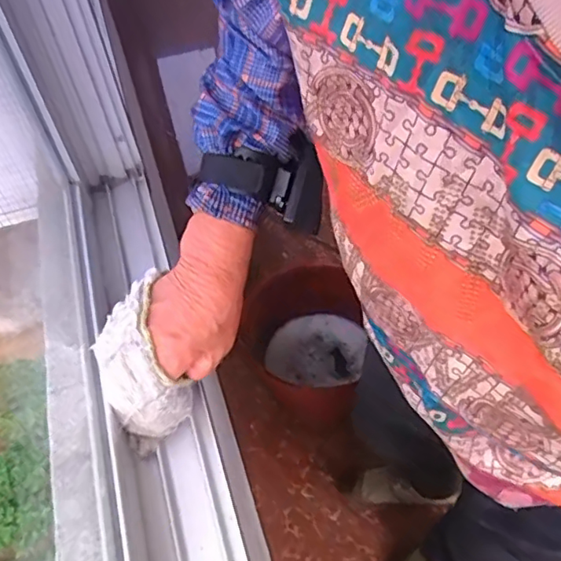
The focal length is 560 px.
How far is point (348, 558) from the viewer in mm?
1096

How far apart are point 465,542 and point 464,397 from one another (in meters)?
0.46

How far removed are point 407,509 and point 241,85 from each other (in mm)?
1039

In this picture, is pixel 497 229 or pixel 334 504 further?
pixel 334 504

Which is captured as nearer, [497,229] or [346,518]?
[497,229]

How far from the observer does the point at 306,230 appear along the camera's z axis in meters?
0.45

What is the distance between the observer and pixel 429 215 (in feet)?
0.76

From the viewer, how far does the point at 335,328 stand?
1350 mm

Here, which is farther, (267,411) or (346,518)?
(267,411)

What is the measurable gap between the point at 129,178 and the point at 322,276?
2.369 feet

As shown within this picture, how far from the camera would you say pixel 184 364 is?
0.44m

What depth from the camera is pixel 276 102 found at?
411mm

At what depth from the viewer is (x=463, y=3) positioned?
18.2cm

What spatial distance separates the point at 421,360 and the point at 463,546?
0.47 metres

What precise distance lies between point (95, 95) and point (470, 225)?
1.852 ft

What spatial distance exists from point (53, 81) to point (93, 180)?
12.4cm

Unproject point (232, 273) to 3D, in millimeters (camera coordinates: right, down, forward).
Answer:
(-38, -5, 442)

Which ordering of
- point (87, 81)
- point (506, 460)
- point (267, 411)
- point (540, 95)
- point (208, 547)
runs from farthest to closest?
point (267, 411), point (87, 81), point (208, 547), point (506, 460), point (540, 95)

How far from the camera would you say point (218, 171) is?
1.426 ft

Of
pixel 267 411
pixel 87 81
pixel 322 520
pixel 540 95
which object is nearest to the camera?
pixel 540 95

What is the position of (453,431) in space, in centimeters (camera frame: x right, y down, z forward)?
(10.5, 9.2, 33.8)

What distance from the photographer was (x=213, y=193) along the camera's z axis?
427 mm

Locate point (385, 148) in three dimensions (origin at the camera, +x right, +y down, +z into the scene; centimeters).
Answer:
(4.4, -5.5, 23.2)
